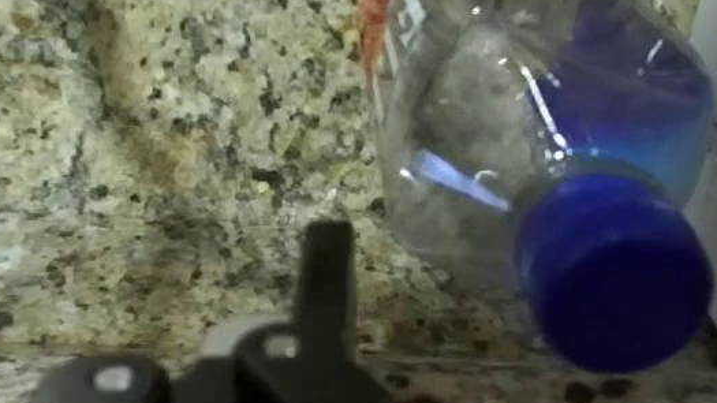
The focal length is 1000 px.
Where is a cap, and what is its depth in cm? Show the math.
Location: (615, 272)
Edges: (566, 180), (657, 362)
Apparent span = sqrt((657 - 566)^2 + (362 - 180)^2) = 203 px
True span ≈ 3.4 cm
Depth = focal length * true span / apparent span = 1000 * 3.4 / 203 = 16.7 cm
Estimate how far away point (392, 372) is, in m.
0.263
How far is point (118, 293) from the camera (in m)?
0.298
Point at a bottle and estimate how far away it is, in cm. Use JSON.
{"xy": [542, 99], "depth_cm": 18.8}
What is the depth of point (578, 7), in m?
0.207
